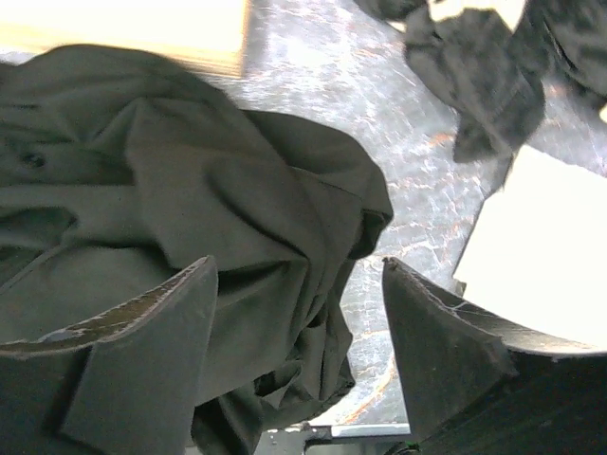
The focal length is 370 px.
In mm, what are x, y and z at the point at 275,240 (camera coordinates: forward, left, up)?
(236, 18, -7)

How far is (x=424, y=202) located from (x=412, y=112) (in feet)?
0.287

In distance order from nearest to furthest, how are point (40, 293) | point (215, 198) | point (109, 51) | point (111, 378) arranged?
1. point (111, 378)
2. point (215, 198)
3. point (40, 293)
4. point (109, 51)

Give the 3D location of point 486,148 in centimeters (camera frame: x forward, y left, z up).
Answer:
(33.2, -16.5, 7.3)

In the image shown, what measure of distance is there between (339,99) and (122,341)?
0.318m

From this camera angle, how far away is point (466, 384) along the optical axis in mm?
74

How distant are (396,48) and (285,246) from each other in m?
0.242

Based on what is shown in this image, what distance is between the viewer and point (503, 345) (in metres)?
0.066

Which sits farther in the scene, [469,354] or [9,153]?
[9,153]

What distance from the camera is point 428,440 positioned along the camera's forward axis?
3.83 inches

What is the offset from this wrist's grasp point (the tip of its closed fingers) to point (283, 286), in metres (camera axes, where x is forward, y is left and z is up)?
(0.086, 0.011, -0.020)

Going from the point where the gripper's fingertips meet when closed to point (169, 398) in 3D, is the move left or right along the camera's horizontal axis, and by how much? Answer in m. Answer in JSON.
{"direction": "left", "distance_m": 0.033}

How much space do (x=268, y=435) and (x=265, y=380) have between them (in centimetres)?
10.4

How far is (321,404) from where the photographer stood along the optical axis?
1.100 feet

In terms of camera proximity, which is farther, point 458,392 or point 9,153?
point 9,153

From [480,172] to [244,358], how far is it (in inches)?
11.15

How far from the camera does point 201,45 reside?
0.928 feet

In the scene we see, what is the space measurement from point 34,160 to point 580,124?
19.80 inches

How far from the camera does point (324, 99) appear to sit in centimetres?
34.6

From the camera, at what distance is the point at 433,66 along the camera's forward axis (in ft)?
1.073

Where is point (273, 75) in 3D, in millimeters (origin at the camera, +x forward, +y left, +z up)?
(340, 27, 142)

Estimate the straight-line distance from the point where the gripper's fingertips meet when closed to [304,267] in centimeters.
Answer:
8.5

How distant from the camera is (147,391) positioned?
0.082 meters

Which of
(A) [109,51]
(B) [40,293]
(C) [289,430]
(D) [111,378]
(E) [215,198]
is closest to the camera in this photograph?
(D) [111,378]

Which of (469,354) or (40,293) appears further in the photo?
(40,293)

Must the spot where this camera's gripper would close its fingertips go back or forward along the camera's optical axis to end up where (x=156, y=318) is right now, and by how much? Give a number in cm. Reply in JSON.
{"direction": "back", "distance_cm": 6.2}

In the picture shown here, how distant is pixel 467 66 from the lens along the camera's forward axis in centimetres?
29.9
